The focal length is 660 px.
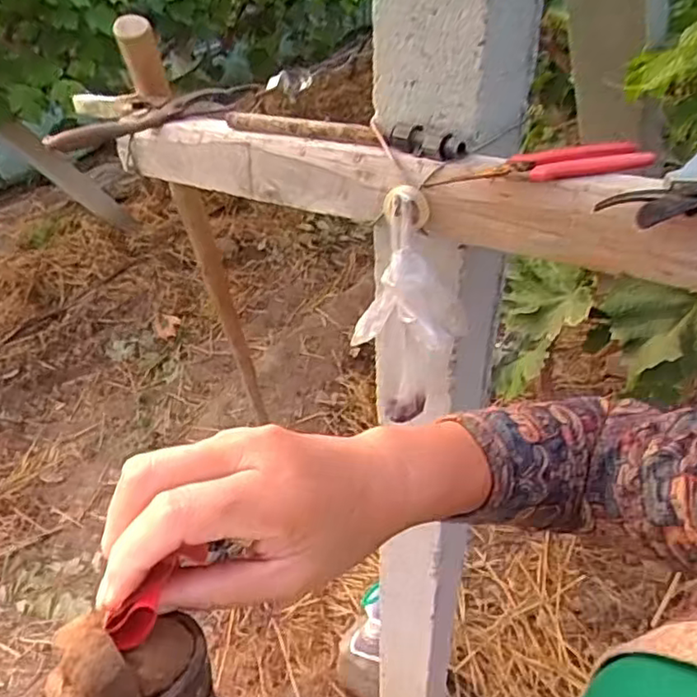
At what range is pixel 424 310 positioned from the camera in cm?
57.3

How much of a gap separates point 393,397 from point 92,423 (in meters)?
1.980

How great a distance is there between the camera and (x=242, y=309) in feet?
9.571

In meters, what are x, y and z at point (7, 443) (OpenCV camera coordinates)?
(-1.206, 0.336, 2.315)

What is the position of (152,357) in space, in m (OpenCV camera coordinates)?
(-0.808, 0.036, 2.696)

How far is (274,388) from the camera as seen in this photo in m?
2.475

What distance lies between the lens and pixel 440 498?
331 millimetres

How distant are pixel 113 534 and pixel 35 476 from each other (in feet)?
7.033

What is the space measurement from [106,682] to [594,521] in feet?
1.019

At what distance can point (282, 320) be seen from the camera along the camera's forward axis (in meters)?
2.886

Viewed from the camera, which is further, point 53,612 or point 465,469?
point 53,612

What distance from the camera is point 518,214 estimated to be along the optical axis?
50.4 centimetres

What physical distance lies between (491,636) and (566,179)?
1386 mm

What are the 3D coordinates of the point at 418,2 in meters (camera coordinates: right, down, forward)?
(0.054, -0.270, 0.511)

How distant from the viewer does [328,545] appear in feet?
0.884

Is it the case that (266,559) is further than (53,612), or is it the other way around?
(53,612)

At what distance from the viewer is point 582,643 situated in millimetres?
1552

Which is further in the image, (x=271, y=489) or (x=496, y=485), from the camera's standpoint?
(x=496, y=485)

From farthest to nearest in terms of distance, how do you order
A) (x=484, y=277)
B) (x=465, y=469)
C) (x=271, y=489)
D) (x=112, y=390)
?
1. (x=112, y=390)
2. (x=484, y=277)
3. (x=465, y=469)
4. (x=271, y=489)

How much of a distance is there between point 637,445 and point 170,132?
21.48 inches

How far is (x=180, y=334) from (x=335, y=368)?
72.8 centimetres

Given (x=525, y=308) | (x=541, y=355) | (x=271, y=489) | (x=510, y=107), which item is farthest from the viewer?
(x=541, y=355)

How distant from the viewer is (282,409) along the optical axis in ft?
7.726
